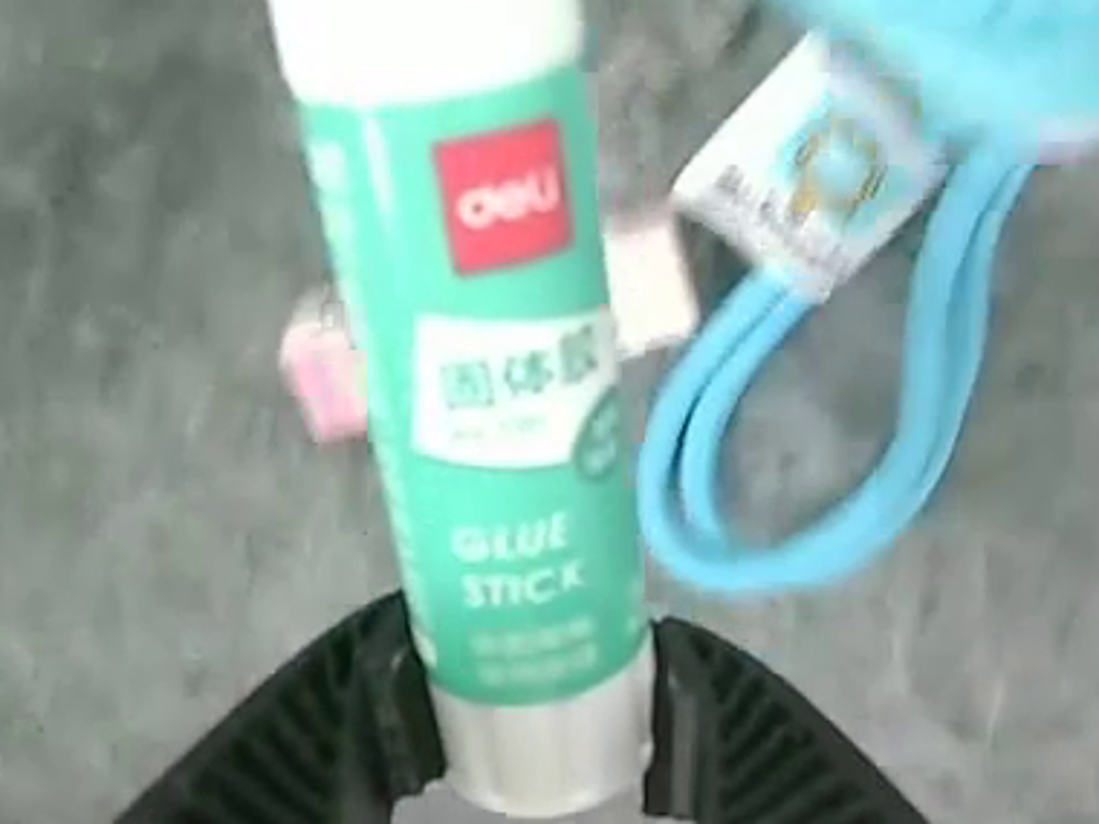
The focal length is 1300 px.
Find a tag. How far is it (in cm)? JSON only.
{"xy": [819, 166], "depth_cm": 19.0}
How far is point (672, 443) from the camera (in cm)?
20.7
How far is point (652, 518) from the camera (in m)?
0.214
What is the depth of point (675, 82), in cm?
18.7
